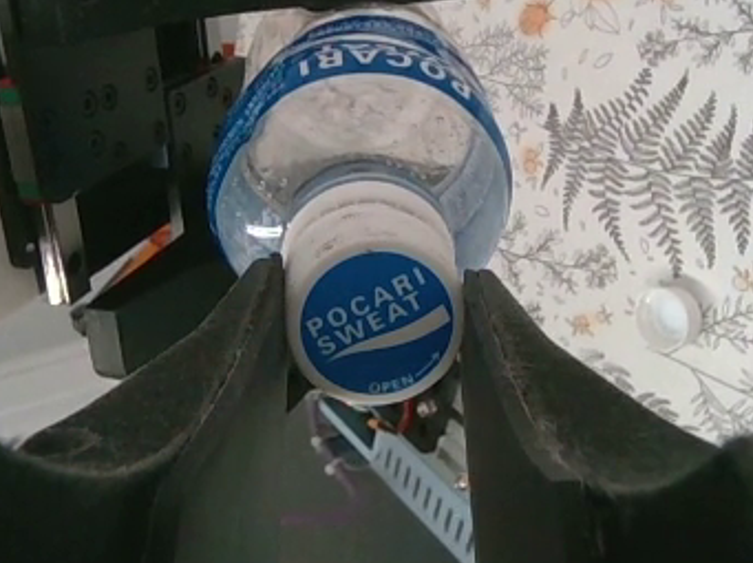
Input: Approach-axis distance from fingertips to the small white cap @ <667, 310>, please. Round it. Tell me briefly.
Output: The small white cap @ <667, 310>: 14 centimeters.
